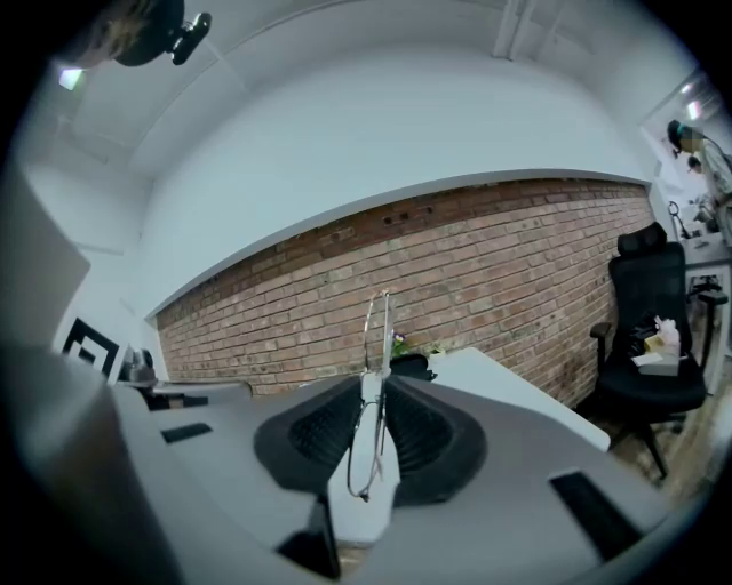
the spot at column 310, row 275 depth: 76.9 cm
3D dist the spot at column 310, row 275 to the spot at column 321, row 425: 76.0 cm
depth at the spot at column 318, row 325: 75.3 cm
distance between the spot at column 328, row 243 and the spot at column 318, row 325: 37.3 cm
distance camera to the spot at column 328, row 243: 76.3 cm
the spot at column 454, row 255 depth (from camera): 68.3 cm
